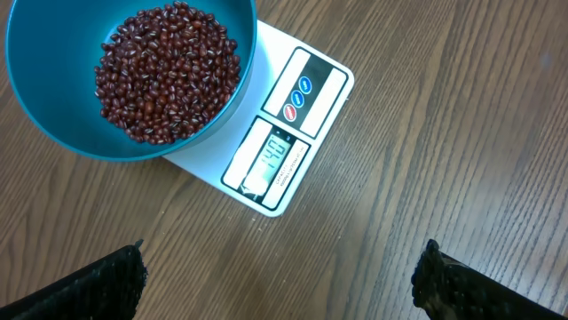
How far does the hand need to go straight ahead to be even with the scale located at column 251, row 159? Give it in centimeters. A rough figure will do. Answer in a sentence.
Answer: Along the tool axis, the scale located at column 251, row 159 sits beyond the tool tip by 16 cm.
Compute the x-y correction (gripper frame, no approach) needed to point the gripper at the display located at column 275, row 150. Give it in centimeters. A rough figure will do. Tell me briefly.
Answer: You'd move 1 cm to the left and 3 cm down.
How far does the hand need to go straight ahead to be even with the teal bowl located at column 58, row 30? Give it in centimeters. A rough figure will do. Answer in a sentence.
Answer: Along the tool axis, the teal bowl located at column 58, row 30 sits beyond the tool tip by 16 cm.
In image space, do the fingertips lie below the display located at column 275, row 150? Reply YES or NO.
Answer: YES.
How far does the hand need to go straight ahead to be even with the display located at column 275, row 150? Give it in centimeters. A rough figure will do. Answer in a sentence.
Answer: Along the tool axis, the display located at column 275, row 150 sits beyond the tool tip by 16 cm.
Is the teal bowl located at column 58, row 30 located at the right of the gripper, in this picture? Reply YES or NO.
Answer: NO
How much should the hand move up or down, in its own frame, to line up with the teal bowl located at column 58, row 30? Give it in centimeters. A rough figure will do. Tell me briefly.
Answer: It's 7 cm up.
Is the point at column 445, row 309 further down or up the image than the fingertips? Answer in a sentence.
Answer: The point at column 445, row 309 is further down in the image.
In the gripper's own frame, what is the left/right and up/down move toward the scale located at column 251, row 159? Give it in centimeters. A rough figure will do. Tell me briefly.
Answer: Shift 3 cm to the left and 4 cm down.
